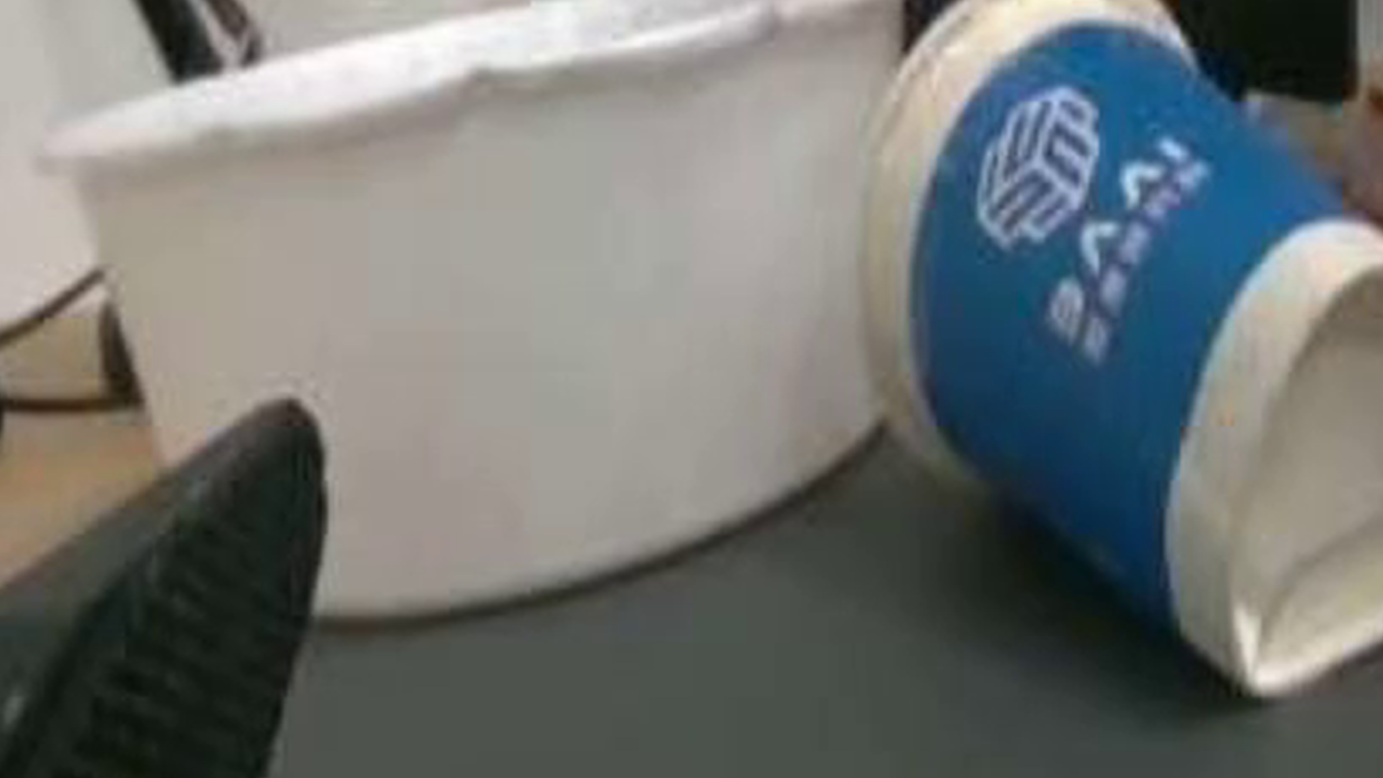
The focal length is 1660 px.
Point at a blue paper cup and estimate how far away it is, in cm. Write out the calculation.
Location: (1131, 326)
Endpoints: (1002, 493), (1319, 179)
Size in pixels = √((1319 - 1002)² + (493 - 179)²) = 446 px
Physical size ≈ 7.4 cm
Distance = focal length · physical size / size in pixels = 1660 · 7.4 / 446 = 27.5 cm
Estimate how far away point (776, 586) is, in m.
0.345
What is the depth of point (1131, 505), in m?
0.275
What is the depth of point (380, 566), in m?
0.361
